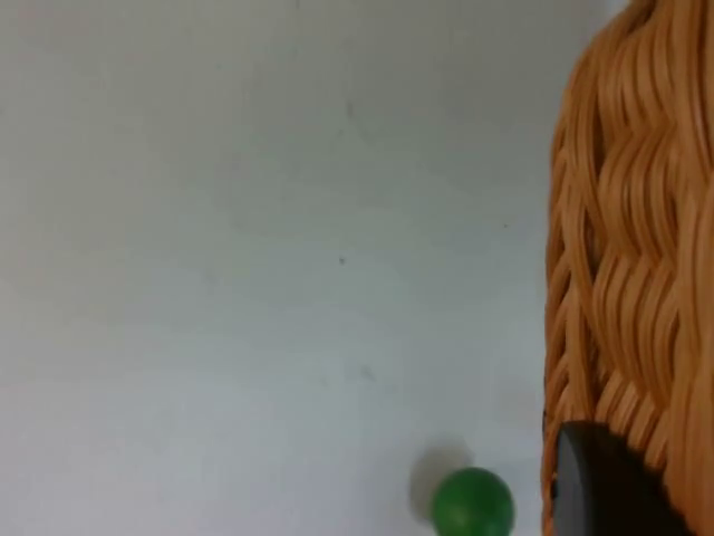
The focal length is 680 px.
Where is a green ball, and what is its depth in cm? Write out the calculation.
Location: (474, 504)
Opposite edges: (432, 501), (513, 501)
Size in the image = 513 − 432 = 81 px
Real size ≈ 4.3 cm
Depth = focal length × real size ÷ size in the image = 680 × 4.3 ÷ 81 = 36.1 cm
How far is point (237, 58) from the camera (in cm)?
29.3
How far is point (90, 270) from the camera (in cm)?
27.3
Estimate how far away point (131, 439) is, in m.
0.289
